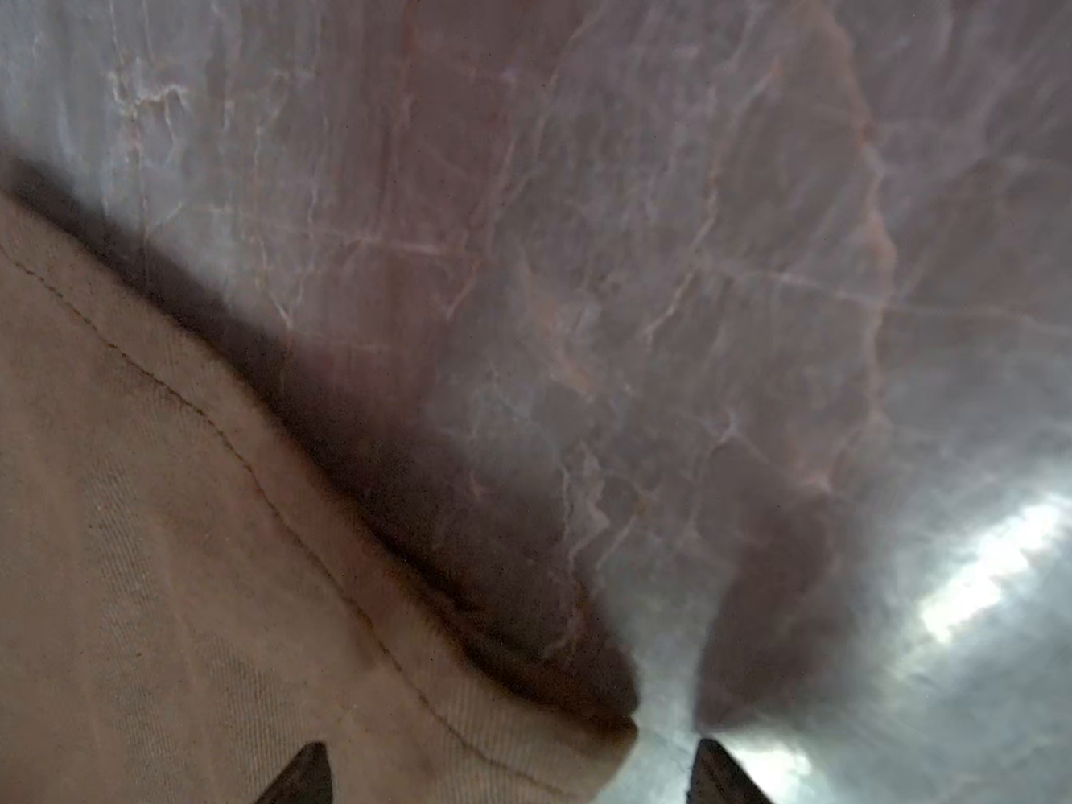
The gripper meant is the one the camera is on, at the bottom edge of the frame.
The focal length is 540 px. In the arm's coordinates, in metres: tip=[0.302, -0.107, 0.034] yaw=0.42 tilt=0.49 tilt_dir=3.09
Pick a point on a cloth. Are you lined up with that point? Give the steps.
Cloth: pixel (150, 615)
Spot straight below the gripper: (516, 745)
Offset right in the image ~ -0.112 m
Offset up in the image ~ -0.001 m
Image right, in the arm's axes = (cos(yaw), sin(yaw)) = (cos(0.42), sin(0.42)) = (0.913, 0.408)
Image up, in the arm's axes = (-sin(yaw), cos(yaw)) = (-0.408, 0.913)
Move = offset right * image right + offset up * image up = -0.112 * (0.913, 0.408) + (-0.001) * (-0.408, 0.913) = (-0.102, -0.047) m
Target = tip + move = (0.302, -0.107) + (-0.102, -0.047) = (0.200, -0.154) m
Distance to move = sqrt((-0.102)**2 + (-0.047)**2) = 0.112 m
Lined up (within 0.02 m)? 0.112 >= 0.02, so no
